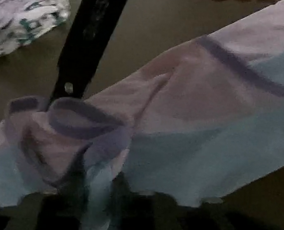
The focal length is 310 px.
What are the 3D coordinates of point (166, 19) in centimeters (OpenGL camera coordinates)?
(3.1, 11.2, -35.3)

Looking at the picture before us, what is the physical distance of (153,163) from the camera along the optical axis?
175 millimetres

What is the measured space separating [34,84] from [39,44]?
0.12 m

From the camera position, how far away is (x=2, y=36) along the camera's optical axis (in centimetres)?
41.6

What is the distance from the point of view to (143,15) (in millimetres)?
382

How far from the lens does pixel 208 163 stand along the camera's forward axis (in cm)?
17.3

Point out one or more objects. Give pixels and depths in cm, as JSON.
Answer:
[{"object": "pink-and-blue garment", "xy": [220, 114], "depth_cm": 19.1}]

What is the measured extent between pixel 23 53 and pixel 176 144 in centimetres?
32.4

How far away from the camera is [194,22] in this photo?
1.083 feet

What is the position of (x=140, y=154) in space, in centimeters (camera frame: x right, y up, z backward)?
(0.0, -2.3, -17.9)

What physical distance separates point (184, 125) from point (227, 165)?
0.04 m

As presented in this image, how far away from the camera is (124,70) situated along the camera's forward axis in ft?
0.97

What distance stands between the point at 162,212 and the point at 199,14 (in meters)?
0.30

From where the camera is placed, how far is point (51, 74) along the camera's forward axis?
339 mm

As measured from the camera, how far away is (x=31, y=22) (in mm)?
423
